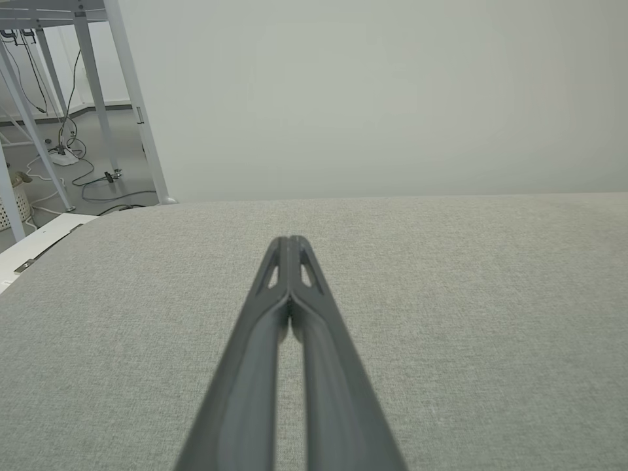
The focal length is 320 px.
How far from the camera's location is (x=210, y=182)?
0.713 m

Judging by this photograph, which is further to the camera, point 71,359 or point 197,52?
point 197,52

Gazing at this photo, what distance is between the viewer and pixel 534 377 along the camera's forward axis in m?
0.238

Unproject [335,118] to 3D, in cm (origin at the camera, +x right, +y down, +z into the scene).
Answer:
(4.2, -23.1, 62.6)

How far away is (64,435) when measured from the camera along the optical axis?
196mm

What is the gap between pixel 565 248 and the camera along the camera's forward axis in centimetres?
35.9

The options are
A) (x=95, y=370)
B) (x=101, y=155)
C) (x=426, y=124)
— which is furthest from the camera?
(x=101, y=155)

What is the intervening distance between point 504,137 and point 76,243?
75.8 cm

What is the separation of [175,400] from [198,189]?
58.1cm

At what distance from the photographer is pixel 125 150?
5.917 feet

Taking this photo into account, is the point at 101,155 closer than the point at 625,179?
No

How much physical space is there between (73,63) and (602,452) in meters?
3.304

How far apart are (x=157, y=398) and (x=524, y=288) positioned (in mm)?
321

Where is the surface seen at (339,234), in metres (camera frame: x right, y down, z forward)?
(0.029, -0.002, 0.381)

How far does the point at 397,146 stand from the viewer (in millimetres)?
659

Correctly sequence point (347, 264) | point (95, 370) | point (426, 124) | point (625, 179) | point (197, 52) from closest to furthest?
point (95, 370) < point (347, 264) < point (197, 52) < point (426, 124) < point (625, 179)

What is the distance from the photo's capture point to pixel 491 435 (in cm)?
20.9

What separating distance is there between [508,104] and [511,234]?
355 mm

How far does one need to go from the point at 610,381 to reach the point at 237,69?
0.636 metres

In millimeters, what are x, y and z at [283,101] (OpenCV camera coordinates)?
(-59, -260, 608)

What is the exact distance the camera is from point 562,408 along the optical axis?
221mm

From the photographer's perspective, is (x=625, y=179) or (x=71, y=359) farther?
(x=625, y=179)

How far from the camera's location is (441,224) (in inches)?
15.92
